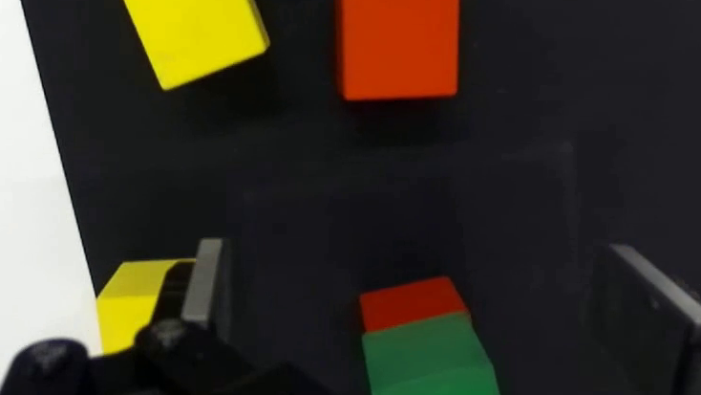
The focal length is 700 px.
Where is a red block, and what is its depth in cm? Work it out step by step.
Pixel: (399, 305)
Endpoints: (362, 313), (457, 293)
Span in the image = √((457 − 362)² + (313 − 293)²) = 97 px
Real span ≈ 4.9 cm
Depth = focal length × real span ÷ span in the image = 700 × 4.9 ÷ 97 = 35.4 cm
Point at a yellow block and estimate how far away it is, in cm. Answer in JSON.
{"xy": [128, 296], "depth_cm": 33.5}
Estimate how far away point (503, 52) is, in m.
0.348
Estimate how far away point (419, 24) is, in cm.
29.4
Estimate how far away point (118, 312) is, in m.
0.333
